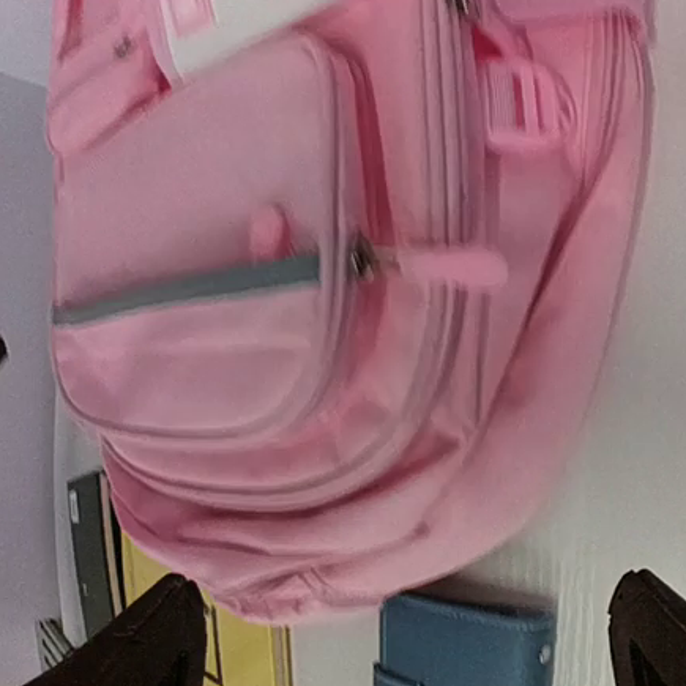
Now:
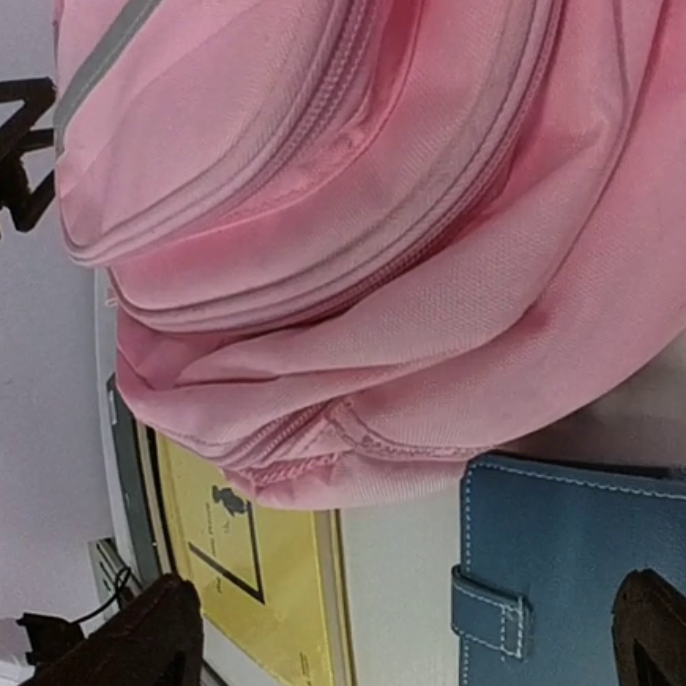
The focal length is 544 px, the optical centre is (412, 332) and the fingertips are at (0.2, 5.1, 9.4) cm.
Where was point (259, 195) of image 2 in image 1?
[263, 440]
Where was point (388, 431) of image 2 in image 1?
[337, 585]
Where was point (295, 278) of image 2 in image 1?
[279, 492]
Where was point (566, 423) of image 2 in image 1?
[450, 577]
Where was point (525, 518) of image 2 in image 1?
[422, 636]
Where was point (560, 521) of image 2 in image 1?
[444, 639]
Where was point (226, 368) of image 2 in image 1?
[227, 539]
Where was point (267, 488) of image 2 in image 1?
[252, 611]
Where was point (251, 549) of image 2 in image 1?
[214, 644]
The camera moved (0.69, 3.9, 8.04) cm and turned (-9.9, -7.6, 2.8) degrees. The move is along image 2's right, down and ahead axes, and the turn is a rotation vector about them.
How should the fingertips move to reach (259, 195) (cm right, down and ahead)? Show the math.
In image 1: (263, 440)
Lens distortion: too large to triangulate
Estimated depth ≈ 12.3 cm
Right of the camera ≈ -3.6 cm
Down from the camera ≈ -3.2 cm
From the fingertips = (right, down, depth) - fingertips = (-3.6, -3.2, 12.3) - (0.2, 5.1, 9.4) = (-3.8, -8.3, 2.9) cm
Would the fingertips close on that exact spot? no
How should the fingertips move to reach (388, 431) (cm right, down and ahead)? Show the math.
In image 1: (337, 585)
Lens distortion: too large to triangulate
Estimated depth ≈ 13.1 cm
Right of the camera = (x - centre x) * depth / focal length = (388 - 412) * 13.1 / 544 = -0.6 cm
Down from the camera = (y - centre y) * depth / focal length = (431 - 332) * 13.1 / 544 = 2.4 cm
From the fingertips = (right, down, depth) - fingertips = (-0.6, 2.4, 13.1) - (0.2, 5.1, 9.4) = (-0.8, -2.7, 3.7) cm
Would the fingertips close on that exact spot? no
